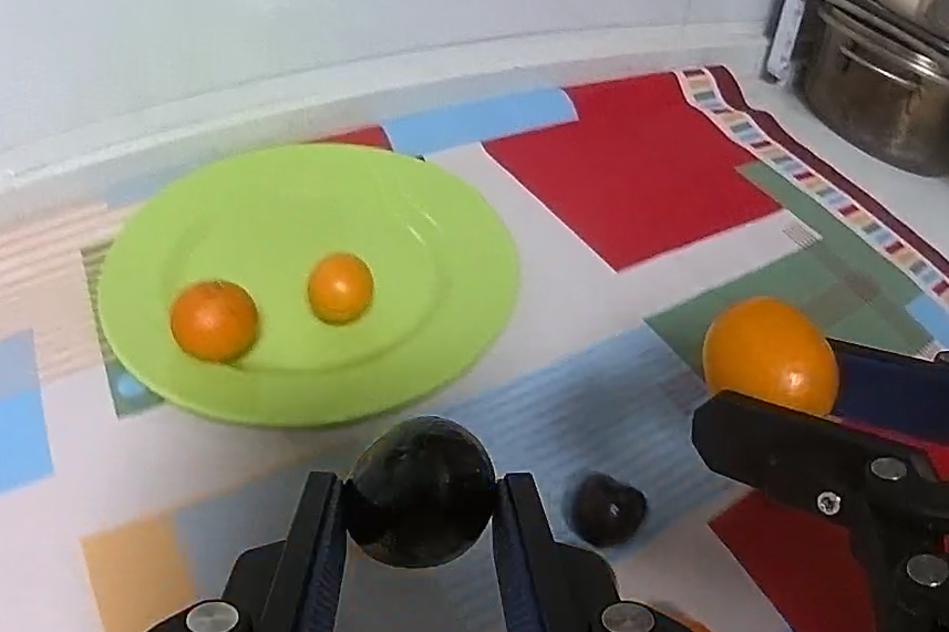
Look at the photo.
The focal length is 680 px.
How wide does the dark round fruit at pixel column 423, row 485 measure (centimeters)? About 2.5 centimeters.
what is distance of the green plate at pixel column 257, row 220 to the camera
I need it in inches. Approximately 15.2 inches.
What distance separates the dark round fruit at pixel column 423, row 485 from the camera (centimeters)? Looks like 10.8 centimeters.
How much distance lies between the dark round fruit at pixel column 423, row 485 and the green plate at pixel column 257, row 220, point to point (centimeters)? About 30.6 centimeters apart.
